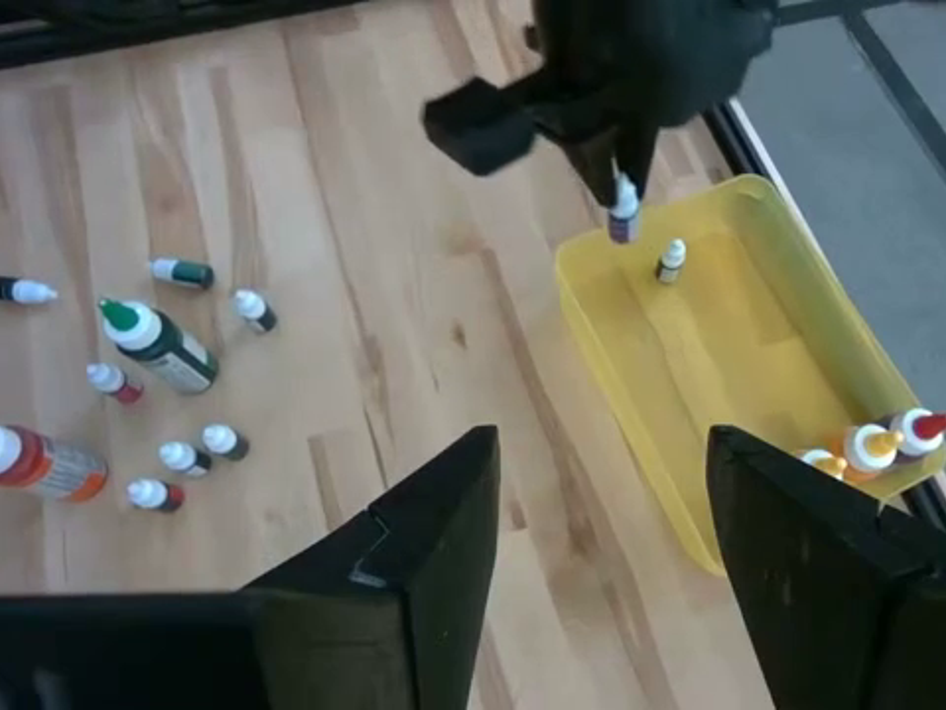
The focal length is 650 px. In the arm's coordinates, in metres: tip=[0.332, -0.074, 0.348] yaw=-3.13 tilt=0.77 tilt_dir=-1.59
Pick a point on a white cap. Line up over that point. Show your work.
White cap: pixel (623, 194)
Going straight down, the gripper lands at: (559, 587)
Gap right in the image ≈ 0.032 m
Gap up in the image ≈ 0.203 m
Image right, in the arm's axes = (cos(yaw), sin(yaw)) = (cos(-3.13), sin(-3.13)) = (-1.000, -0.012)
Image up, in the arm's axes = (-sin(yaw), cos(yaw)) = (0.012, -1.000)
Move = gap right × image right + gap up × image up = 0.032 × (-1.000, -0.012) + 0.203 × (0.012, -1.000) = (-0.030, -0.203) m
New position = tip + move = (0.332, -0.074) + (-0.030, -0.203) = (0.302, -0.277) m
Length of the move = √((-0.030)² + (-0.203)²) = 0.205 m
Lined up before the move (within 0.02 m)? 0.205 ≥ 0.02, so no
